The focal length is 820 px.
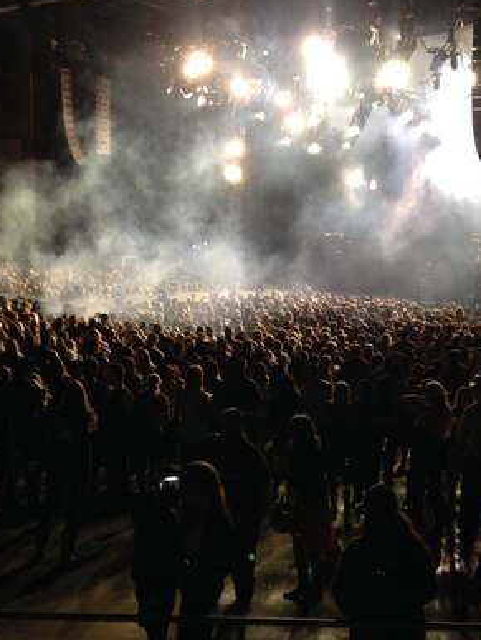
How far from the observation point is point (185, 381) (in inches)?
364

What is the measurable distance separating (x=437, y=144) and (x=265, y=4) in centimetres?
2478

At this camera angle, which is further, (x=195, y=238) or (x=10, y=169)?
(x=195, y=238)

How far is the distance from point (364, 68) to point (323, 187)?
21.7 meters

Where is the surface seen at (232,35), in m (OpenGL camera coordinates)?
(-0.19, 6.84, -19.92)

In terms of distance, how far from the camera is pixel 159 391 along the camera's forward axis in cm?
957

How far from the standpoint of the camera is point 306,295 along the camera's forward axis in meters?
28.7

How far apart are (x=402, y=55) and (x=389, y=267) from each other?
23192mm

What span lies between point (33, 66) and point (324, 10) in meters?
6.81

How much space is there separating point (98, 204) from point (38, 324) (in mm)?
16527

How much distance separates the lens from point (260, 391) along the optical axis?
10.6 metres

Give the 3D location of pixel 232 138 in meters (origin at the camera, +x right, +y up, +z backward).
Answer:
(-0.36, 8.07, -36.72)

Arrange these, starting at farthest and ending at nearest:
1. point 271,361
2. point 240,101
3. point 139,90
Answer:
point 139,90, point 240,101, point 271,361

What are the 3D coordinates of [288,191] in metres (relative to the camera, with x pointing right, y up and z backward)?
(2.58, 6.91, -44.16)

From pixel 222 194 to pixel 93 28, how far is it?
13.4 metres

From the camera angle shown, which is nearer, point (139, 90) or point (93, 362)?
point (93, 362)

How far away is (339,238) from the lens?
42660 millimetres

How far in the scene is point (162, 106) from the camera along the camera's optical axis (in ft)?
111

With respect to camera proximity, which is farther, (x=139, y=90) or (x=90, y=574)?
(x=139, y=90)

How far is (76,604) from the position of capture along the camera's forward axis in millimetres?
6870

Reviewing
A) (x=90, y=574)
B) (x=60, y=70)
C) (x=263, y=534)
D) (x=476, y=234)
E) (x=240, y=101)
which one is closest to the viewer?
(x=90, y=574)

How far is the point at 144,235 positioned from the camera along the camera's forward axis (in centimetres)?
3381

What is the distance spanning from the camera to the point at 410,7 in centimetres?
1589
